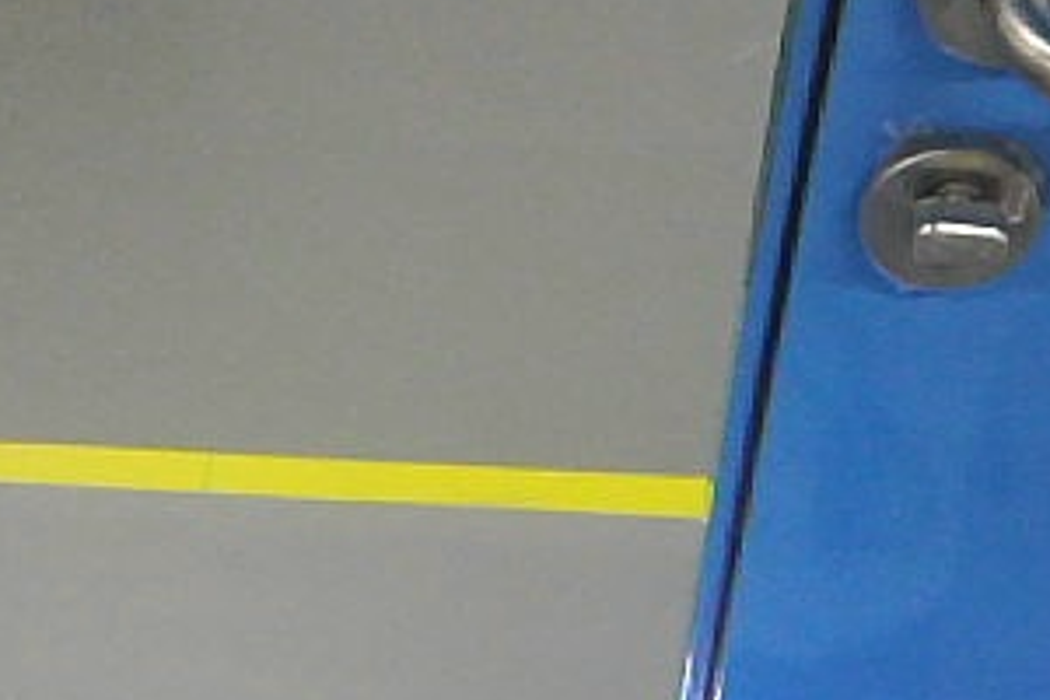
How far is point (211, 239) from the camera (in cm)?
198.1
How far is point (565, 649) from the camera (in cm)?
161.7
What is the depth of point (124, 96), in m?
2.182
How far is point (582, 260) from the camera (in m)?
1.972
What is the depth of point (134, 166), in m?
2.073
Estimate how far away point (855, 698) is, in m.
0.717
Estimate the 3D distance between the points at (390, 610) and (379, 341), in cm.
37.8
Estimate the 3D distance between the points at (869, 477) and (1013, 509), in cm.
5.4
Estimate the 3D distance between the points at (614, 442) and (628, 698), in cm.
33.1
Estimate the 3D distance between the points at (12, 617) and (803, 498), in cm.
115.1
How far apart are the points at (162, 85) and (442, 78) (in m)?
0.355
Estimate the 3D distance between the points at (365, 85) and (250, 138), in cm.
17.8
